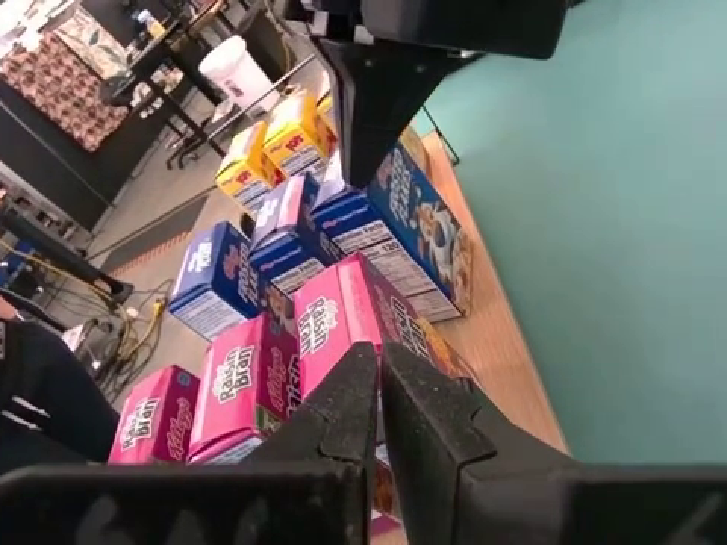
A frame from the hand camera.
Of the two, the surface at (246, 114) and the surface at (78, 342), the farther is the surface at (246, 114).
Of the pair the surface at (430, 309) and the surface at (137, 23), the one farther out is the surface at (137, 23).
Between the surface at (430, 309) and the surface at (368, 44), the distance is 0.18 m.
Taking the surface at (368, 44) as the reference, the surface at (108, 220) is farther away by 5.00 m.
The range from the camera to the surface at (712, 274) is 0.30 m.
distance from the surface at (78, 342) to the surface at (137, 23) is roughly 2.48 m
